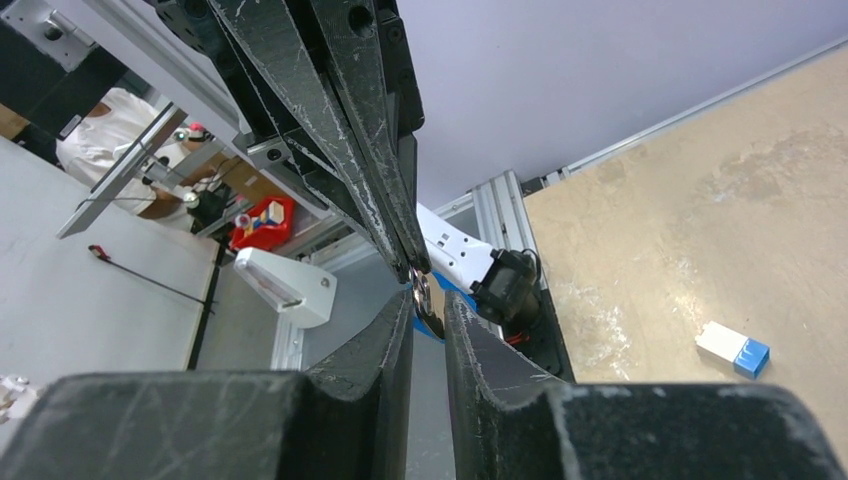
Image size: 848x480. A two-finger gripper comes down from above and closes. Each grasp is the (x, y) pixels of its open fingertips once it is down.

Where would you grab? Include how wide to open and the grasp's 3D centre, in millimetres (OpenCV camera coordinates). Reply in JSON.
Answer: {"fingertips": [[695, 333], [774, 377]], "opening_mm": 83, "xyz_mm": [331, 119, 473]}

